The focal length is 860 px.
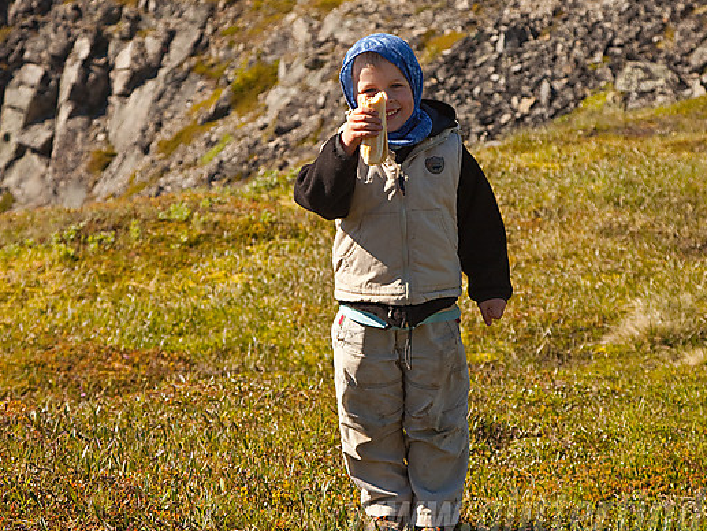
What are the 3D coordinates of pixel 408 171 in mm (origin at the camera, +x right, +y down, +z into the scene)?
(302, -517, 4702)

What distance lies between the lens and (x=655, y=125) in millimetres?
23972

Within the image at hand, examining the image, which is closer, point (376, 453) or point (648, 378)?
point (376, 453)

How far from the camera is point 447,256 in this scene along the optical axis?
4725mm

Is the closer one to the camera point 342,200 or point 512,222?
point 342,200

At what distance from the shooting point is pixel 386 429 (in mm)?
4866

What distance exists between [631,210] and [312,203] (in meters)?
11.9

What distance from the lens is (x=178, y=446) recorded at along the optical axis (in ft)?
21.0

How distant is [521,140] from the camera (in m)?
23.3

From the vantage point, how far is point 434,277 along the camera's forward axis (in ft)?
15.3

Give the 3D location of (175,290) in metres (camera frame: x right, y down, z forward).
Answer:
(-2.65, 0.37, 12.88)

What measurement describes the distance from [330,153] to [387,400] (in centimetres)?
140

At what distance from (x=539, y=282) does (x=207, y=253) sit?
5738 millimetres

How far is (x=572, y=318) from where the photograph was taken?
11.1 metres

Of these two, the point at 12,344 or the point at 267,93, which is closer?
the point at 12,344

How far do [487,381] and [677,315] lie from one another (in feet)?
9.76

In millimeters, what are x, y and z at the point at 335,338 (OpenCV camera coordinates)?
(-99, 411, 4869)

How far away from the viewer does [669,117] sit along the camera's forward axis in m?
24.7

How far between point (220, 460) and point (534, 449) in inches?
102

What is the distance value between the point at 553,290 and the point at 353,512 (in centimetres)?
749

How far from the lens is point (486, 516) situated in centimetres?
534

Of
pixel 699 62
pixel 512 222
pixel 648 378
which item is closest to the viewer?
pixel 648 378

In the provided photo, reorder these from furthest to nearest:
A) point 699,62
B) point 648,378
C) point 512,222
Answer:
1. point 699,62
2. point 512,222
3. point 648,378
